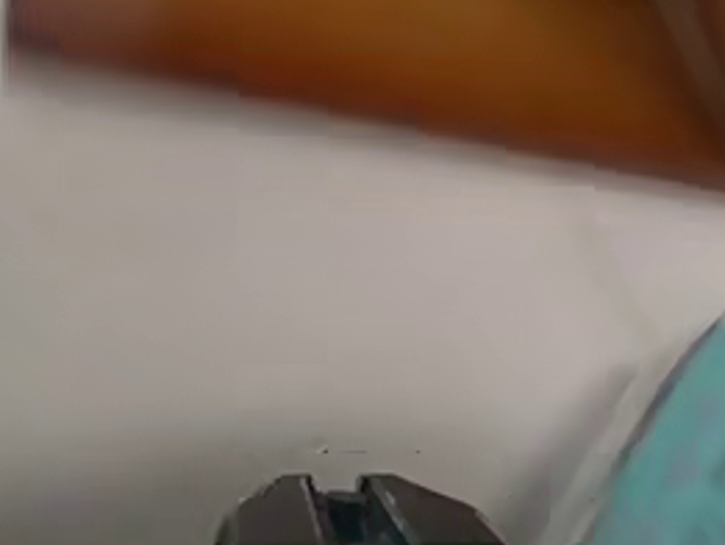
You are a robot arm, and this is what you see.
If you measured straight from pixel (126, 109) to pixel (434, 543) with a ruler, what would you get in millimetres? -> Somewhere around 150 millimetres.
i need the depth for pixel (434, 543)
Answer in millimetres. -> About 75 millimetres.
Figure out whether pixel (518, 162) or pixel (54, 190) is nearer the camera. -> Closer: pixel (54, 190)
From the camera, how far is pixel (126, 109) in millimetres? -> Roughly 208 millimetres.
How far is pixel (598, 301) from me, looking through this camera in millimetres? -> 231 millimetres.
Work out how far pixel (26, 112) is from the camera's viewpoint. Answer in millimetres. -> It's roughly 196 millimetres from the lens.
